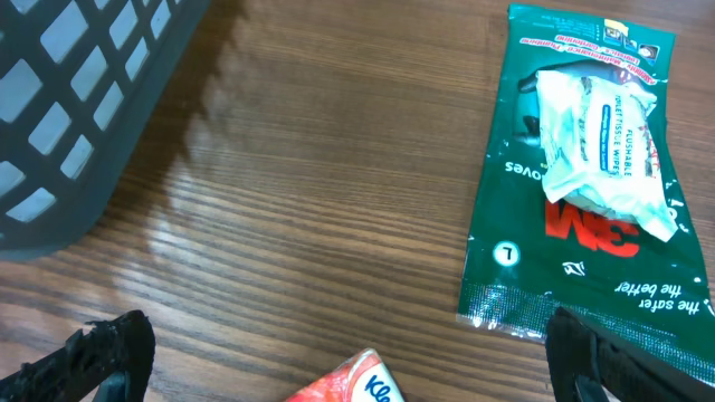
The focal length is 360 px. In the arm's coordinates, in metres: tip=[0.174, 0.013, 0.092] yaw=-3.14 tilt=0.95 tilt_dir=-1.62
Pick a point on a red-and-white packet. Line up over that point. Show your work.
Red-and-white packet: pixel (361, 383)
Where the gripper would land: (338, 362)
Offset right in the image ≈ 0.010 m
Offset up in the image ≈ -0.010 m
Image right, in the arm's axes = (cos(yaw), sin(yaw)) = (cos(-3.14), sin(-3.14)) = (-1.000, -0.002)
Image up, in the arm's axes = (-sin(yaw), cos(yaw)) = (0.002, -1.000)
Move = offset right * image right + offset up * image up = 0.010 * (-1.000, -0.002) + (-0.010) * (0.002, -1.000) = (-0.010, 0.010) m
Goal = tip + move = (0.174, 0.013) + (-0.010, 0.010) = (0.164, 0.023) m
Length of the move = sqrt((-0.010)^2 + 0.010^2) = 0.014 m
Already lined up (within 0.02 m)? 0.014 < 0.02, so yes
